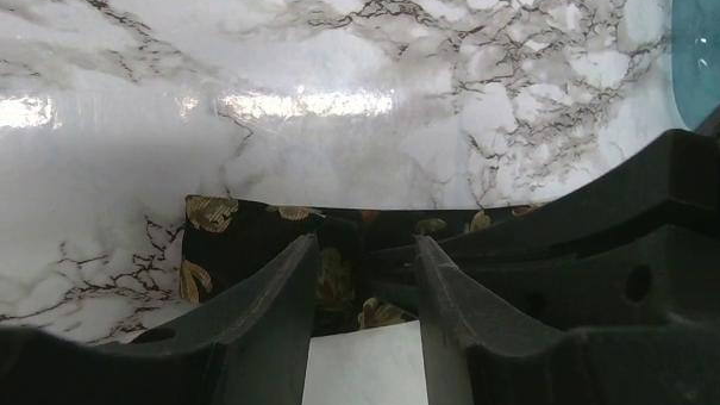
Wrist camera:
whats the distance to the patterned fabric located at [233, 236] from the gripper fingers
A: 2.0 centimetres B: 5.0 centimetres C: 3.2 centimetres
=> B
